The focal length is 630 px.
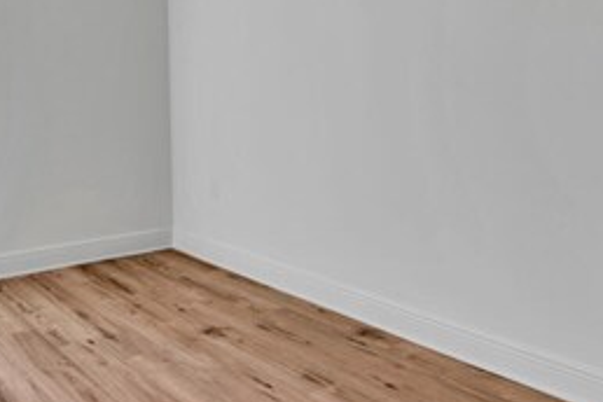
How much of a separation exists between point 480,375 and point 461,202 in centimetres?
65

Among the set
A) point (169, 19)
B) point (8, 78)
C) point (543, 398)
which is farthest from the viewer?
point (169, 19)

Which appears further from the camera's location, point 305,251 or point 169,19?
point 169,19

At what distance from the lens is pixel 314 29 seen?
10.5ft

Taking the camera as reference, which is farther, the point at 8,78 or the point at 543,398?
the point at 8,78

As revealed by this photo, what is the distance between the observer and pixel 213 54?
3.80 metres

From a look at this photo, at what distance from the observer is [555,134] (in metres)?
2.52

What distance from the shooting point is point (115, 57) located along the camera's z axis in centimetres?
383

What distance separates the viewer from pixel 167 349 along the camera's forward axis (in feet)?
8.84

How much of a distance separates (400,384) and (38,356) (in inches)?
55.5

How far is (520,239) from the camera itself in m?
2.66

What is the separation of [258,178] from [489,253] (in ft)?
4.38

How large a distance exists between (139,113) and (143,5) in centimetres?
72

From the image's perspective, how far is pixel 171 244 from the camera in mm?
4302

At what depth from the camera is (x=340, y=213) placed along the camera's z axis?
10.6 feet

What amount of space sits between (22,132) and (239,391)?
2038mm

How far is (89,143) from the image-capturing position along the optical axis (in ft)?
12.4

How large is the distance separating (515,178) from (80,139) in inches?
94.7

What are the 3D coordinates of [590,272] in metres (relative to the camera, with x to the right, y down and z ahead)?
(0.92, 0.21, 2.52)

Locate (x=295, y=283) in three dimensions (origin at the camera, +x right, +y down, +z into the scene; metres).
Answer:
(-0.07, 0.42, 3.49)

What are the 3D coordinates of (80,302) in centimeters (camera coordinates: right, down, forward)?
(-115, 53, 315)

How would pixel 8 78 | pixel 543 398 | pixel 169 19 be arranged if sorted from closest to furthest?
pixel 543 398, pixel 8 78, pixel 169 19

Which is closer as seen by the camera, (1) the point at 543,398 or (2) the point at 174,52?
(1) the point at 543,398
